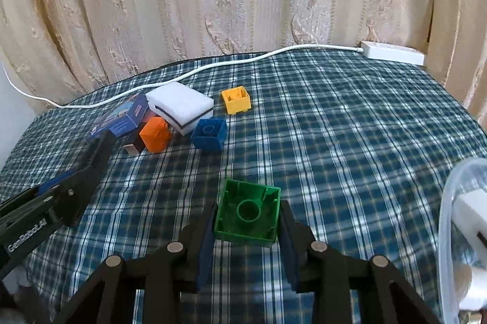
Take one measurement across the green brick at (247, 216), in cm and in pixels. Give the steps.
Real span ≈ 3.3 cm
Edges: (243, 243), (253, 183)
Span in pixels = √((253 − 243)² + (243 − 183)²) = 61 px
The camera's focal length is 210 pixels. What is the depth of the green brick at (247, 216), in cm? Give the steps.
Distance = focal length × real span ÷ span in pixels = 210 × 3.3 ÷ 61 = 11.4 cm
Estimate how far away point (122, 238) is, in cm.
16.5
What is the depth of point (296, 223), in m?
0.10
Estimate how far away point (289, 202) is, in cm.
17.4
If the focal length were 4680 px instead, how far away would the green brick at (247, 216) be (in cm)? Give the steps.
Distance = focal length × real span ÷ span in pixels = 4680 × 3.3 ÷ 61 = 253.2 cm
